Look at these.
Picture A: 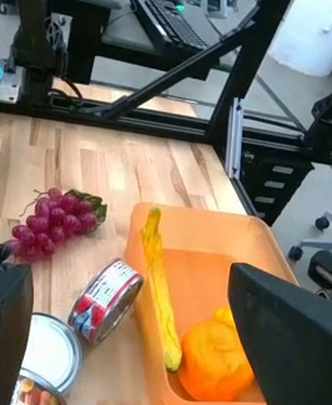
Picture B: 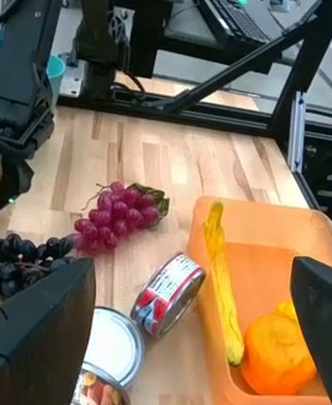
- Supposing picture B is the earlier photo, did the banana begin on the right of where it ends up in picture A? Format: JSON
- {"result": "yes"}
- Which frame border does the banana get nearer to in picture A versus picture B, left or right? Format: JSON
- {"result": "left"}
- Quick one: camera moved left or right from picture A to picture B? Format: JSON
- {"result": "left"}
